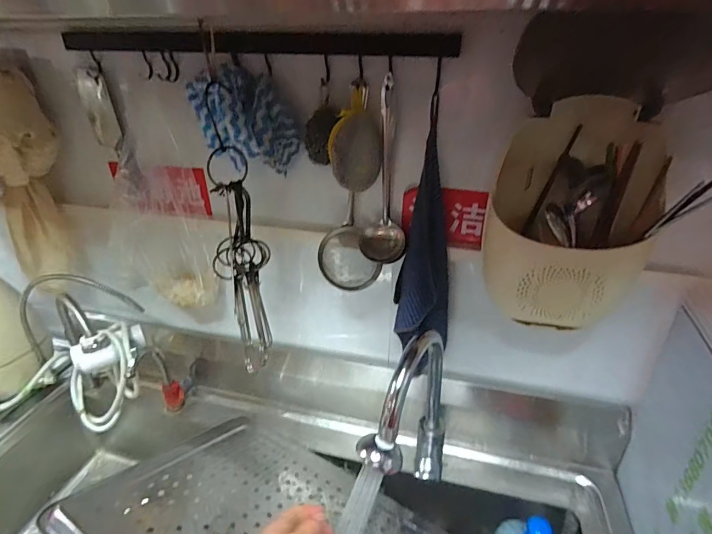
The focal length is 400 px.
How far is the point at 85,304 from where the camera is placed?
81.5 centimetres

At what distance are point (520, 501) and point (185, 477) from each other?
52.9cm

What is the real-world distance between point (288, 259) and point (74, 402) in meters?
0.535

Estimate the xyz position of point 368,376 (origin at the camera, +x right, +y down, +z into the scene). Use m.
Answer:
(0.024, 0.200, 0.733)

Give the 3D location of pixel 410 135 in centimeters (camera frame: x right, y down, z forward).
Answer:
(7.5, -18.4, 55.8)

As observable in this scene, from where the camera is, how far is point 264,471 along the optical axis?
2.034 ft

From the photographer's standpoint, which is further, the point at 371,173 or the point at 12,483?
the point at 12,483

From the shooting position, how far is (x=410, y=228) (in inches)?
23.02

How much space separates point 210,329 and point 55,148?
420 millimetres

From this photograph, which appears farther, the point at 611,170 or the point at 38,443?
the point at 38,443

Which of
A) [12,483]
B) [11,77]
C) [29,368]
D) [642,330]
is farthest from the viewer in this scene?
[29,368]

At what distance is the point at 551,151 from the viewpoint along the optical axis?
505 millimetres

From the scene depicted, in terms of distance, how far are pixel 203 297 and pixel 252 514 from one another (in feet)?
1.150

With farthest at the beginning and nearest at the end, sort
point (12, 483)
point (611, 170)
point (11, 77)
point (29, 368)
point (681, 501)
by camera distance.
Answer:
point (29, 368), point (12, 483), point (11, 77), point (681, 501), point (611, 170)

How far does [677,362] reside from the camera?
527 mm

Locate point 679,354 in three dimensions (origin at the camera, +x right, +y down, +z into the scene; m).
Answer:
(0.420, 0.113, 0.519)

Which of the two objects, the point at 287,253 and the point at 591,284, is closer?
the point at 591,284

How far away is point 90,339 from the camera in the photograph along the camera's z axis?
0.670 m

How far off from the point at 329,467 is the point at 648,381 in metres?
0.504

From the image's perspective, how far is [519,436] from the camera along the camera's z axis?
71.2 cm

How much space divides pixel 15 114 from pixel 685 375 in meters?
1.044

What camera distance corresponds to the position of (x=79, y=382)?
81.0 cm

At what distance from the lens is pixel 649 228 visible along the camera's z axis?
0.439m
